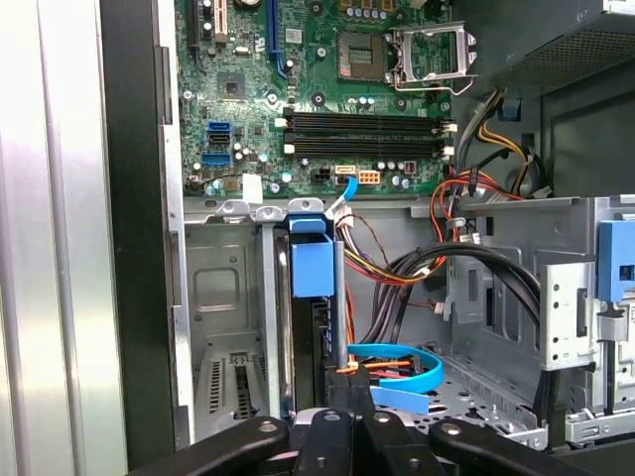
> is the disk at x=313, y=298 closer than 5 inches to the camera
no
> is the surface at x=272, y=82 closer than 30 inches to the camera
yes
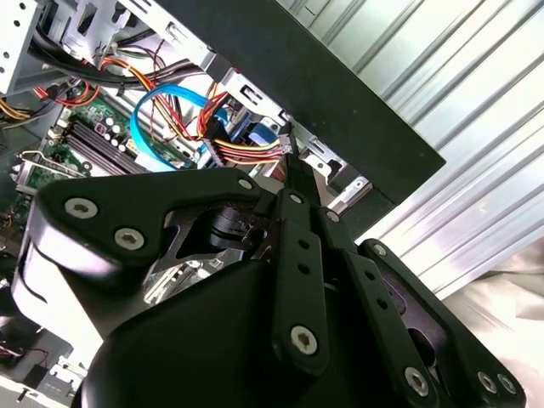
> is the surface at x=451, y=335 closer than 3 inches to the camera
no
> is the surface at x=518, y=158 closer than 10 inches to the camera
no
